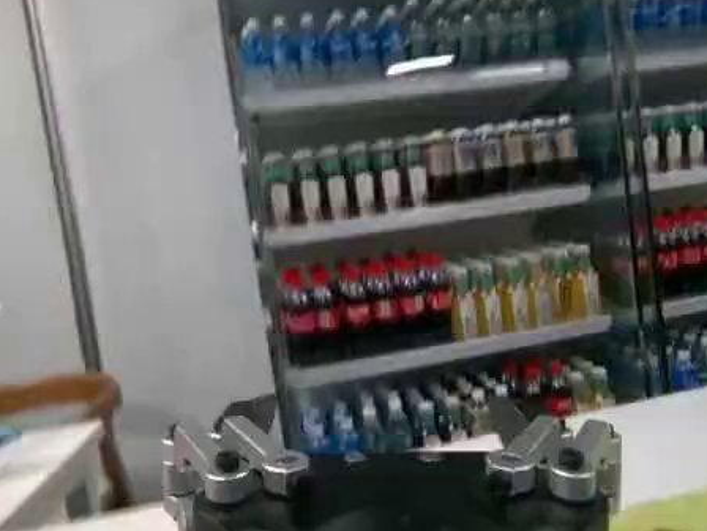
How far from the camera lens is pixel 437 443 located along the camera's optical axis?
135.1 cm

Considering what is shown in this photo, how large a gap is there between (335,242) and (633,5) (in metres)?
1.084

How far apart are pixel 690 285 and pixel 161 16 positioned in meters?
1.895

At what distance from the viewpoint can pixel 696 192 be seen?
1818 mm

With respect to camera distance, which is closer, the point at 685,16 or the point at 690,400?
the point at 690,400

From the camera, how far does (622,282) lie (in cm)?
137.9

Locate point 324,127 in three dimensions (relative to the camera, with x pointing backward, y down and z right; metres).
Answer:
(-1.597, -0.420, -0.090)

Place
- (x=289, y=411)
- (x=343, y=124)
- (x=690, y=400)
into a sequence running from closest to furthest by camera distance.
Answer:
(x=690, y=400) → (x=289, y=411) → (x=343, y=124)

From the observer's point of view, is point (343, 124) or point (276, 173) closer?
point (276, 173)

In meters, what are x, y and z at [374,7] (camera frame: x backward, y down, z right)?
(-1.429, -0.702, 0.057)

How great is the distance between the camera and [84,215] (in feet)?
5.808

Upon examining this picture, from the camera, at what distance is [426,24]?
1.390 metres

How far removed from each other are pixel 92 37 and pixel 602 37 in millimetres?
1582

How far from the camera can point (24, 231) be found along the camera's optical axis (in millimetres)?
1746

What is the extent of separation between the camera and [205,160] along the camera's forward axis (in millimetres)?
1809

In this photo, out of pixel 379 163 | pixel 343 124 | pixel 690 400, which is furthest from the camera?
pixel 343 124

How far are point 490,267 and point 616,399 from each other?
1.767ft

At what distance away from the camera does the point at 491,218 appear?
1741 mm

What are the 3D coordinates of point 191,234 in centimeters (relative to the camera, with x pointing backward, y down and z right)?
(-180.9, -10.6, -56.2)

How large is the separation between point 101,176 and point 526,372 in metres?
1.502

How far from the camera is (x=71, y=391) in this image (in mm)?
1523

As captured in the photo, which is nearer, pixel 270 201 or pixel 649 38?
pixel 270 201

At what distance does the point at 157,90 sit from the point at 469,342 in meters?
1.331
